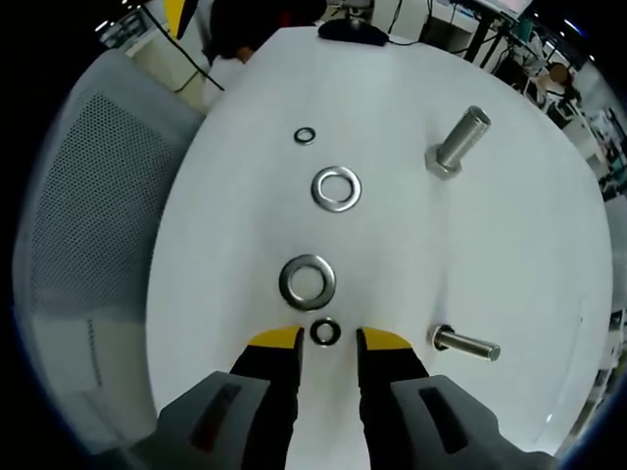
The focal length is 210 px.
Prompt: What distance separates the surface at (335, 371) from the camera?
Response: 0.114 m

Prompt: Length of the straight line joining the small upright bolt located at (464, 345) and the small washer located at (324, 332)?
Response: 0.086 m

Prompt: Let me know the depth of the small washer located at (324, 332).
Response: 0.121 m

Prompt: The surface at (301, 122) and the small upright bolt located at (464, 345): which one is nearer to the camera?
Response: the small upright bolt located at (464, 345)

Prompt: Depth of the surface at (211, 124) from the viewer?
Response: 0.167 m

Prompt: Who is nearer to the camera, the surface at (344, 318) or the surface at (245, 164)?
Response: the surface at (344, 318)

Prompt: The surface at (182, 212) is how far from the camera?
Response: 0.144 m

